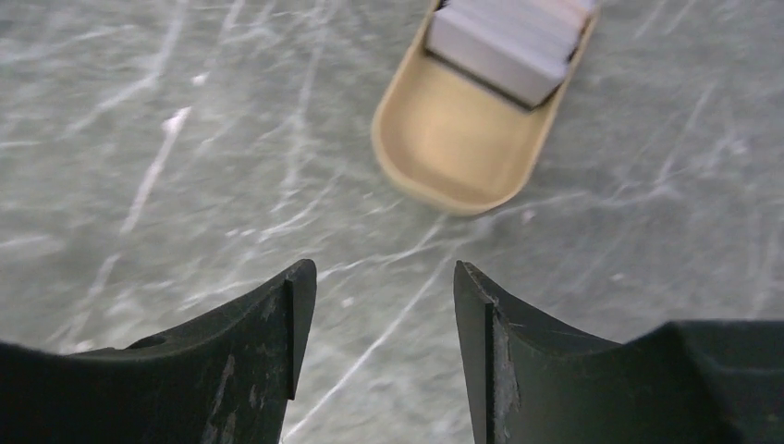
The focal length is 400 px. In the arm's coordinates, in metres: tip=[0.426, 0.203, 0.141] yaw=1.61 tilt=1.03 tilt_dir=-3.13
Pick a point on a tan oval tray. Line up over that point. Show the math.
Tan oval tray: pixel (459, 141)
Where the gripper would land: (384, 277)
Offset right in the image ≈ 0.053 m
Offset up in the image ≈ 0.096 m
Image right, in the arm's axes = (cos(yaw), sin(yaw)) = (cos(1.61), sin(1.61)) = (-0.039, 0.999)
Image up, in the arm's axes = (-sin(yaw), cos(yaw)) = (-0.999, -0.039)
Move = offset right × image right + offset up × image up = 0.053 × (-0.039, 0.999) + 0.096 × (-0.999, -0.039) = (-0.098, 0.049) m
Target = tip + move = (0.426, 0.203) + (-0.098, 0.049) = (0.328, 0.252) m
Length of the move = √((-0.098)² + 0.049²) = 0.110 m
Lined up to begin with (within 0.02 m)? 0.110 ≥ 0.02, so no
